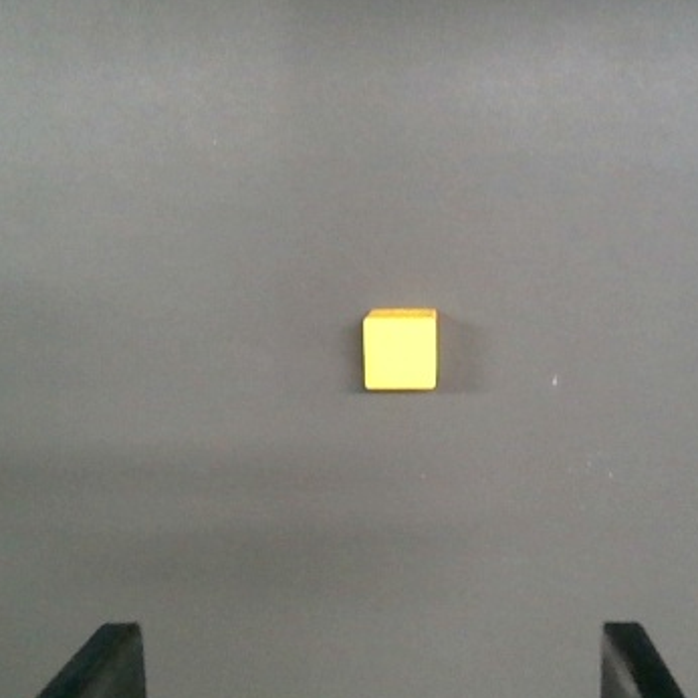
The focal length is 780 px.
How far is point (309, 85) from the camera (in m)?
0.56
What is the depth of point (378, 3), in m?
0.54
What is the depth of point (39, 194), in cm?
58.3
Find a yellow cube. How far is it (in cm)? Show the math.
Position in the image: (400, 335)
Opposite edges: (400, 309), (400, 390)
Apparent size = 390 - 309 = 81 px
Real size ~ 5.7 cm
Depth = focal length * real size / apparent size = 780 * 5.7 / 81 = 54.9 cm
